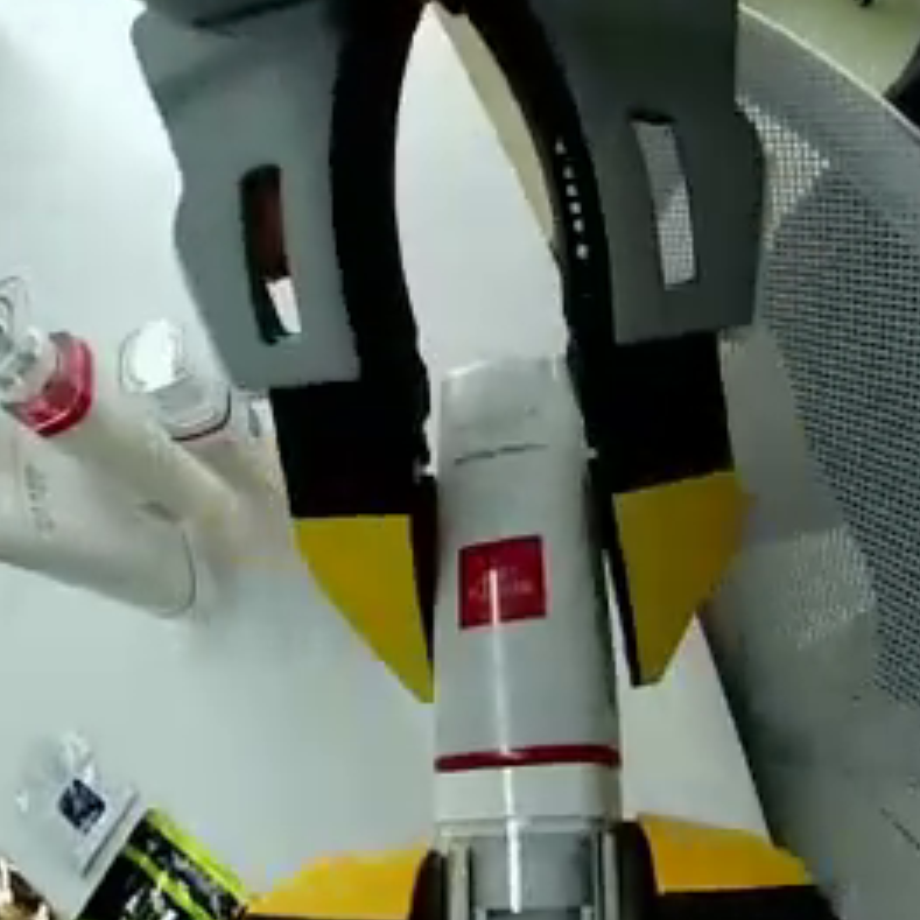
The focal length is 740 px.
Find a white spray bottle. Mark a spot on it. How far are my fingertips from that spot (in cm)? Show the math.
Where the fingertips would meet: at (467, 775), depth ≈ 12.4 cm
White spray bottle: at (508, 571), depth ≈ 12.2 cm
Ahead = object depth − fingertip depth = 12.2 − 12.4 = -0.2 cm
Right of the fingertips ≈ 0.7 cm
Down from the fingertips ≈ -3.7 cm
Straight-line distance = √(ahead² + right² + down²) = √((-0.2)² + 0.7² + (-3.7)²) = 3.8 cm
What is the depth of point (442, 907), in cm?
9.9
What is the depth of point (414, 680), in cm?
13.3
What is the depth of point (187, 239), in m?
0.103
